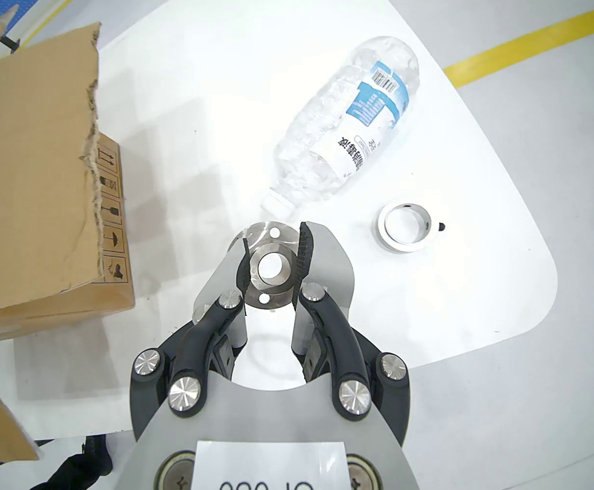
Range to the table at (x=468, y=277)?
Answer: roughly 20.7 cm
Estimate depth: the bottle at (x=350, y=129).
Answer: roughly 18.4 cm
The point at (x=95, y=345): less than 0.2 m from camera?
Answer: no
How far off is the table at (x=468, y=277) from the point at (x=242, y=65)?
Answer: roughly 34.5 cm
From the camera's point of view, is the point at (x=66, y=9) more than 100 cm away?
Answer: yes
